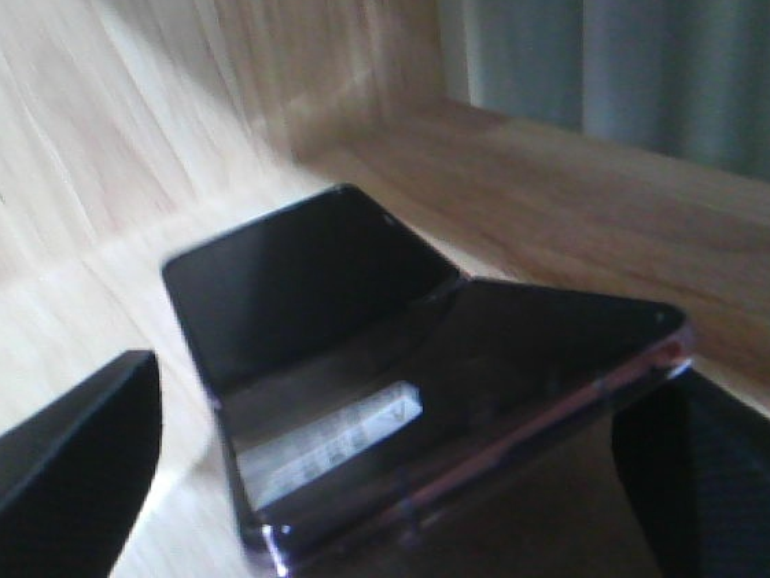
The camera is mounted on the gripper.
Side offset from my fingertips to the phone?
left by 0.003 meters
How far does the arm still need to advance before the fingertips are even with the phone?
0.008 meters
